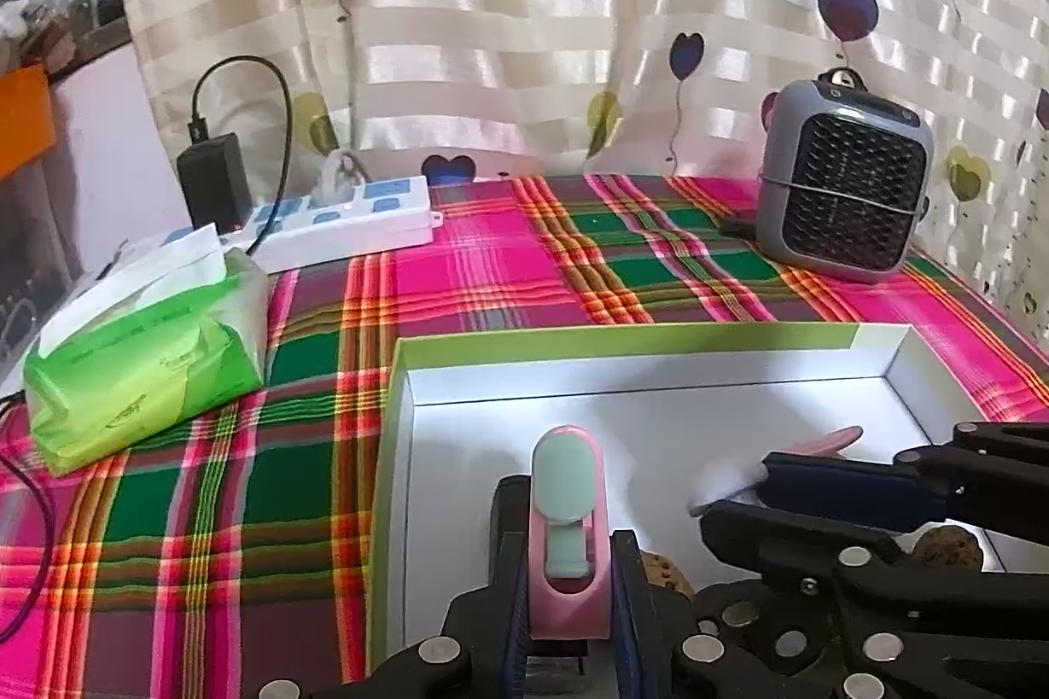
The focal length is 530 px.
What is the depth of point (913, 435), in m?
0.21
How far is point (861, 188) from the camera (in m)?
0.28
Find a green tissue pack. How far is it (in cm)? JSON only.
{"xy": [137, 370], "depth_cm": 18.1}
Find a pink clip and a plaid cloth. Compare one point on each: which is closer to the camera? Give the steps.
Pink clip: pixel (568, 606), depth ≈ 10.6 cm
Plaid cloth: pixel (208, 551), depth ≈ 15.7 cm
Depths: 10.6 < 15.7
Answer: pink clip
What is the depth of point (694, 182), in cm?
45.2
